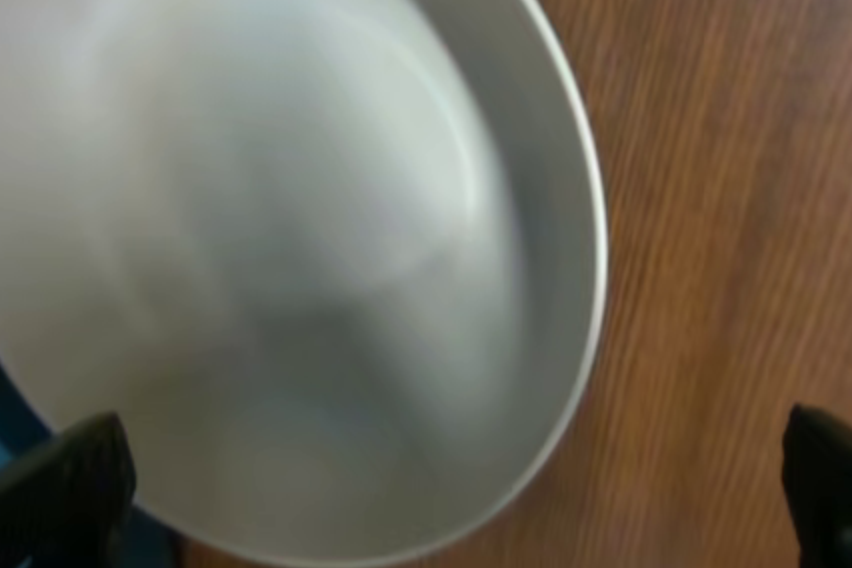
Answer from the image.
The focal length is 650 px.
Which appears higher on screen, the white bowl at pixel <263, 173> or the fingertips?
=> the white bowl at pixel <263, 173>
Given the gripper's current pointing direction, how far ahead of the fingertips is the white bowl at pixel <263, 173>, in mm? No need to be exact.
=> 126 mm
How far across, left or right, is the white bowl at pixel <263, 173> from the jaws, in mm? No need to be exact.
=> left: 59 mm
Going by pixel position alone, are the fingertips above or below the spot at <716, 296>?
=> below
